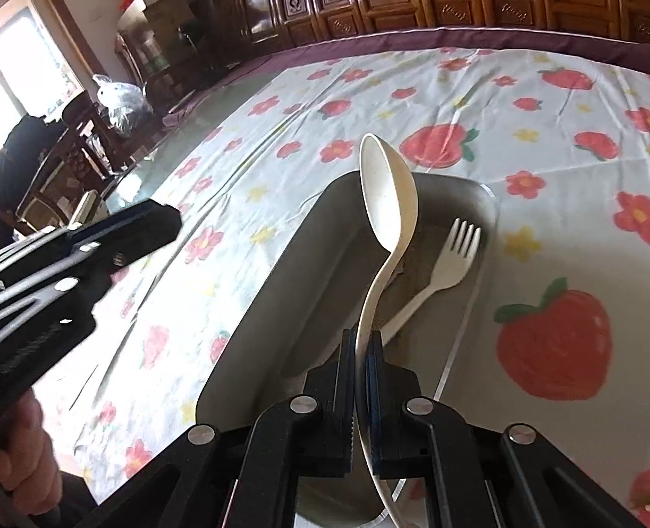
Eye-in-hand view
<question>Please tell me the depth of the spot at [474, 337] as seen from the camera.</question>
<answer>0.183 metres.</answer>
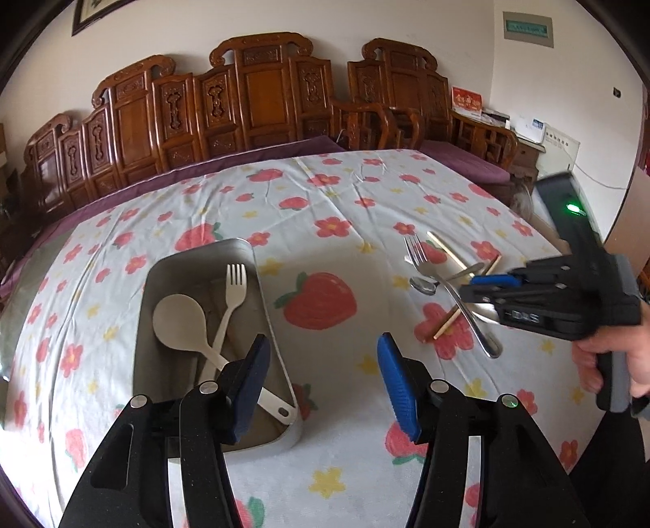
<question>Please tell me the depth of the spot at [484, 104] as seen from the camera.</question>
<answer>1.269 metres.</answer>
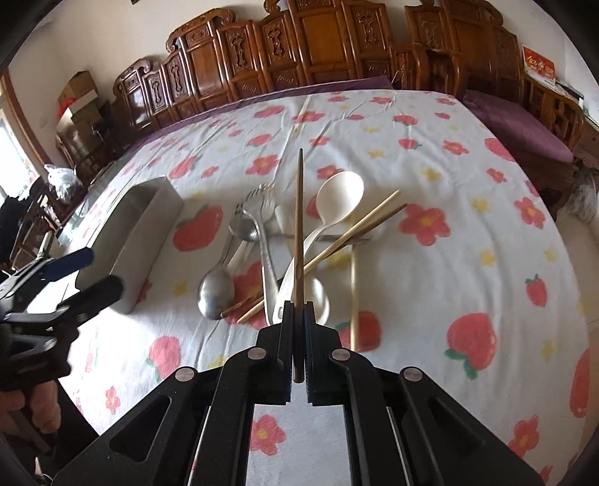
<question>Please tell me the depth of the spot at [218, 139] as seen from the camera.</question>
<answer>0.458 metres.</answer>
